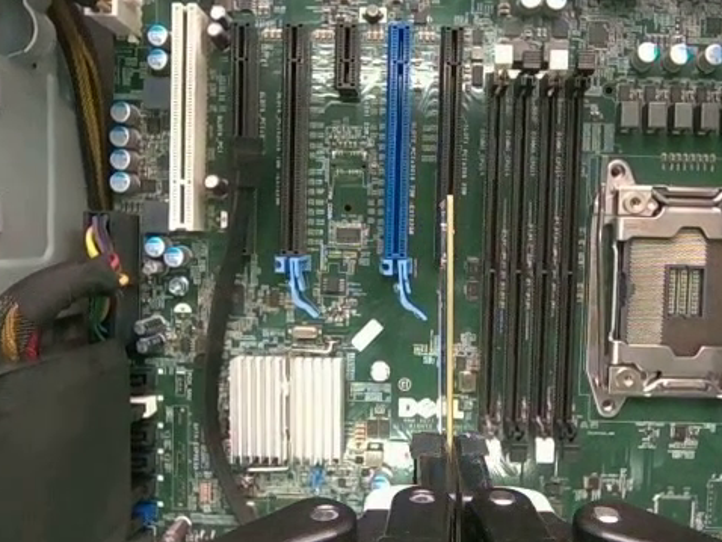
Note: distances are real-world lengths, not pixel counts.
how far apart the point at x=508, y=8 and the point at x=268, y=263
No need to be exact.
about 0.14m
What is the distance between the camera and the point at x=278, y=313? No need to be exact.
about 0.24m
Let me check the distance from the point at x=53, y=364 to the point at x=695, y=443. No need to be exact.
about 0.24m
